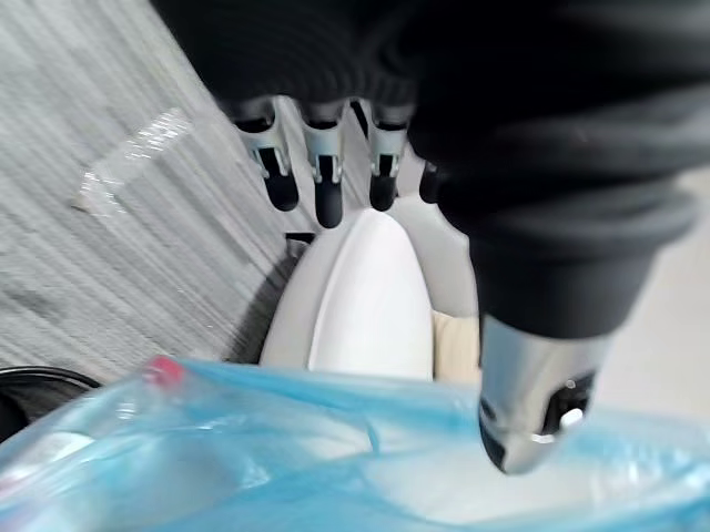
Question: Does the spot at (20, 321) appear deeper in the image than the spot at (419, 306)?
(1) Yes
(2) No
Answer: 2

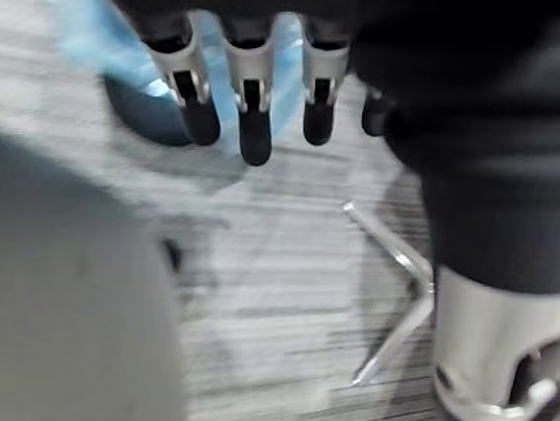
Question: Does the spot at (56, 310) appear deeper in the image than the spot at (210, 217)?
(1) Yes
(2) No
Answer: 2

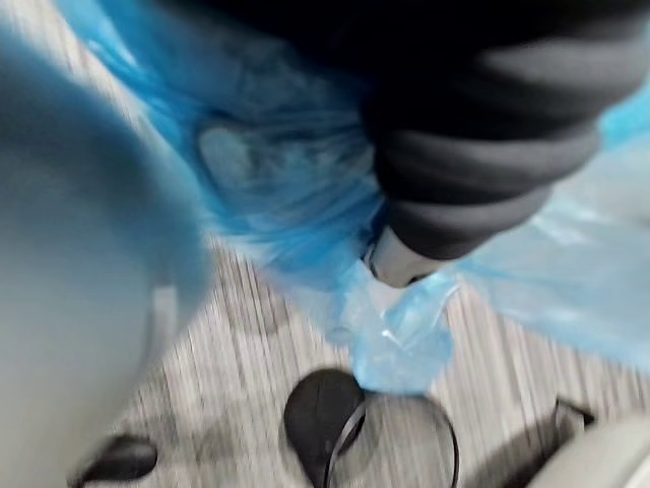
Question: Does the spot at (353, 114) appear deeper in the image than the spot at (364, 233)?
(1) Yes
(2) No
Answer: 2

